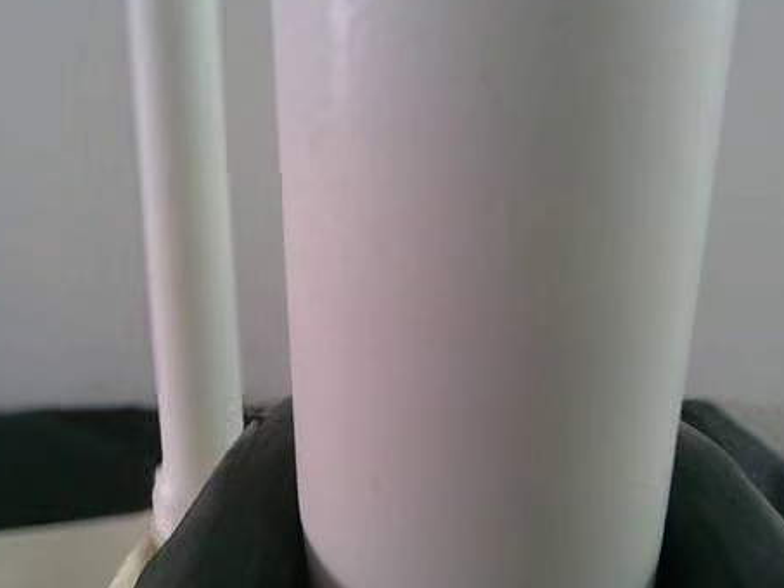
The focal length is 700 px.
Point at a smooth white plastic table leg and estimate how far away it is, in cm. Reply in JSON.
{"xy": [499, 116], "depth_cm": 5.3}
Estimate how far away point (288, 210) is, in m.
0.064
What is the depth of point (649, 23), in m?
0.052
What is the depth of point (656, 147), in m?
0.055
